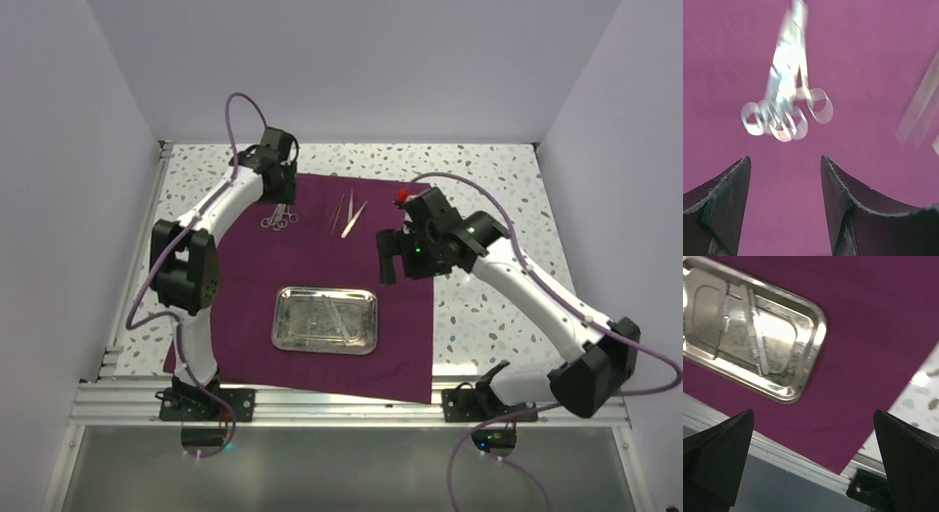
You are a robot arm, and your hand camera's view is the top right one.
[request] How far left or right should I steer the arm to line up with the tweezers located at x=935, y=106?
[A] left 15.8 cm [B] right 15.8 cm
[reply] [B]
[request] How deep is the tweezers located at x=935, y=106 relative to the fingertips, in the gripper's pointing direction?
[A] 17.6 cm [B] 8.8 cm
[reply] [B]
